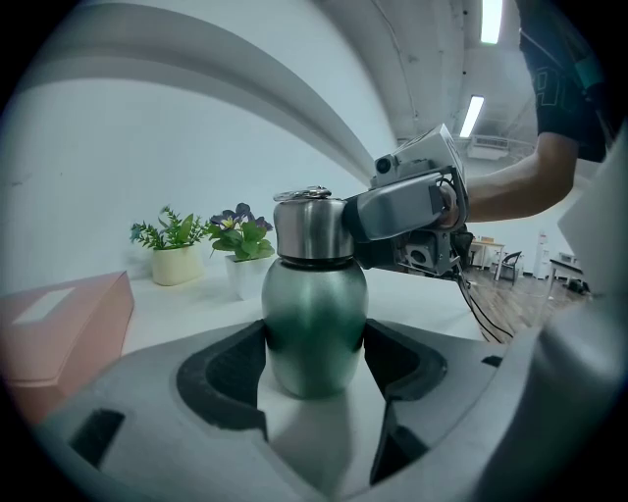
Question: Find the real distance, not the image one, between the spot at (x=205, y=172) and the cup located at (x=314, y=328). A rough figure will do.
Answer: It's about 52 centimetres.

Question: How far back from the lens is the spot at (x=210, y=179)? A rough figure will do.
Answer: It's roughly 37 centimetres from the lens.

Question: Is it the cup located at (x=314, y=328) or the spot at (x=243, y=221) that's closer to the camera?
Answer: Looks like the cup located at (x=314, y=328).

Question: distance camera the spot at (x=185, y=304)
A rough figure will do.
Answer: The depth is 19 centimetres.

